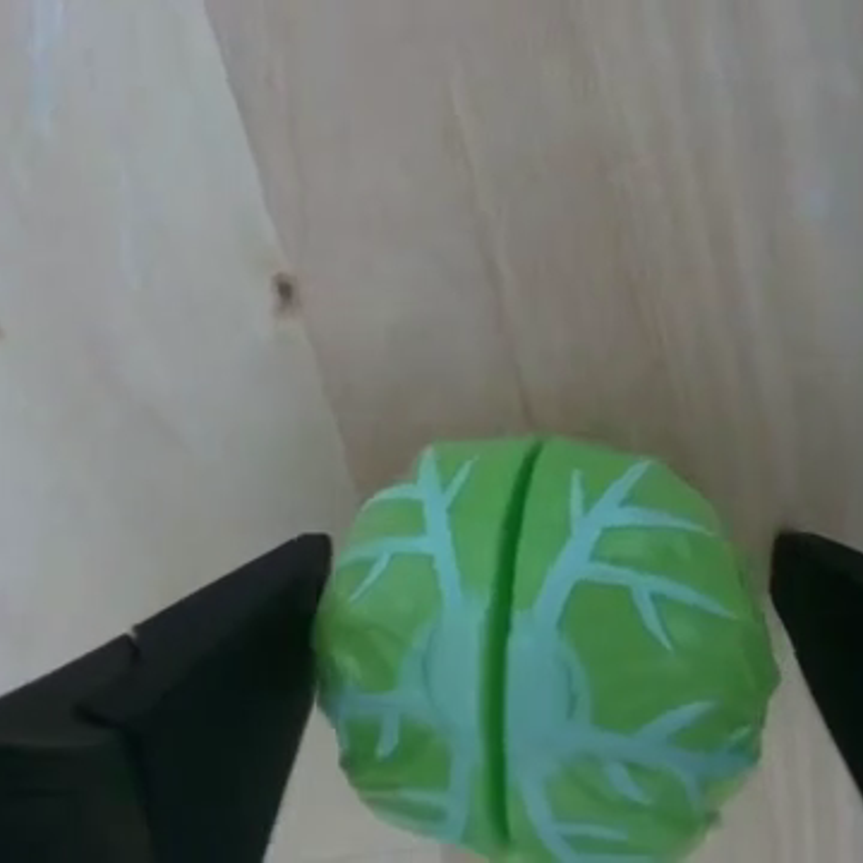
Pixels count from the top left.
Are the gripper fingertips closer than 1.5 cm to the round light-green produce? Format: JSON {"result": false}
